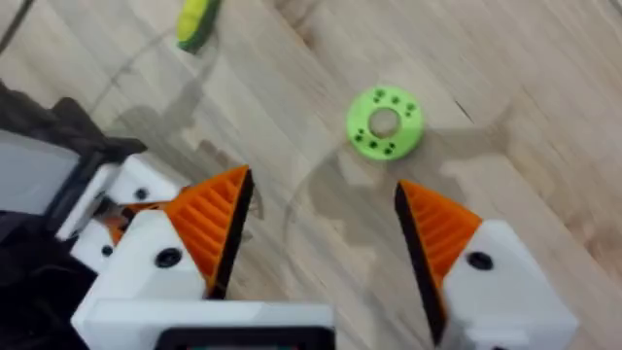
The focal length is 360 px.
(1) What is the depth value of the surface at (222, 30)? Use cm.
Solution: The surface at (222, 30) appears at a camera distance of 46 cm.
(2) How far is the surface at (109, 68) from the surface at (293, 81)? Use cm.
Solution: The estimated distance from the surface at (293, 81) to the surface at (109, 68) is 26 cm.
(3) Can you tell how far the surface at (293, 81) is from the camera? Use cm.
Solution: Measured from the camera, the surface at (293, 81) is 45 cm away.
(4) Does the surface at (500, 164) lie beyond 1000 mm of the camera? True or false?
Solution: False.
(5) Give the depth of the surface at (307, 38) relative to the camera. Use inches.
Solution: The distance from the camera to the surface at (307, 38) is 17 in.
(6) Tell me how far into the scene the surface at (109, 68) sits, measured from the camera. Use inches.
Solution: The surface at (109, 68) appears at a camera distance of 19 in.
